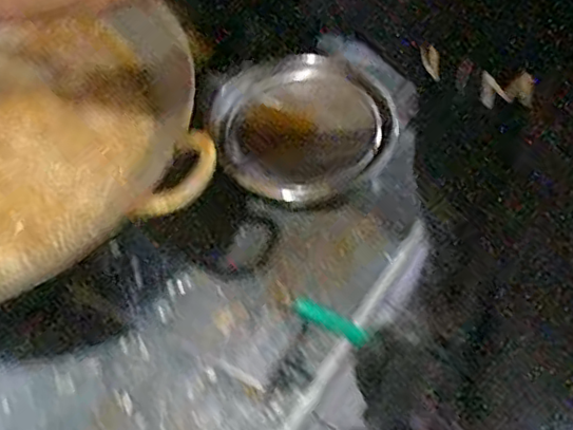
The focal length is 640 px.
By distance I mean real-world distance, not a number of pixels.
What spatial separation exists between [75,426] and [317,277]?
1.011ft

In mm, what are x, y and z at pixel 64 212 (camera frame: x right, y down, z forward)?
(-204, -4, 602)

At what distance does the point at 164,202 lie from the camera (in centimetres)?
52.5

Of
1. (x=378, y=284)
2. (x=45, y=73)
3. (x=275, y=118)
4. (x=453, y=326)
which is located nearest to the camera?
(x=453, y=326)

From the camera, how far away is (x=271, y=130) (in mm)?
881

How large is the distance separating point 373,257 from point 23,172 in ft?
1.365

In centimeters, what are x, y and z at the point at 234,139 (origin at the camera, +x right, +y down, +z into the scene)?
(-7.1, -10.5, 88.1)

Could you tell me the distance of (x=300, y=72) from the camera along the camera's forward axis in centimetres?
89.7

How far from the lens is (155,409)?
0.721 m

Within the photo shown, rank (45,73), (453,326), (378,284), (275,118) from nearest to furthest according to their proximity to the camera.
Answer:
(453,326) → (45,73) → (378,284) → (275,118)

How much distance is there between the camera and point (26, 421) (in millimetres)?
719

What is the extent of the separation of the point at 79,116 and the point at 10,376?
0.298 m

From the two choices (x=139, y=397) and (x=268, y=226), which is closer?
(x=139, y=397)

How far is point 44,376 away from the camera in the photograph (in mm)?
740

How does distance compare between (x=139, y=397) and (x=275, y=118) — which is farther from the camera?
(x=275, y=118)

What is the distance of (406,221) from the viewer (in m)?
0.819

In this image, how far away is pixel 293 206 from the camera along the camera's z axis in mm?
846

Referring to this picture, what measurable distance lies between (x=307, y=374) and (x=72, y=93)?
39.7 centimetres

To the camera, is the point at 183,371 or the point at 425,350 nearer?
the point at 425,350

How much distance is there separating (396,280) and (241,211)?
0.708 ft

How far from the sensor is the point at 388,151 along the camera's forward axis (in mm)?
838

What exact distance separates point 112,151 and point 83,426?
0.969 feet

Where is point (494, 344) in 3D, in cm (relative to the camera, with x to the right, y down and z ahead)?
(12.0, 7.3, 38.3)
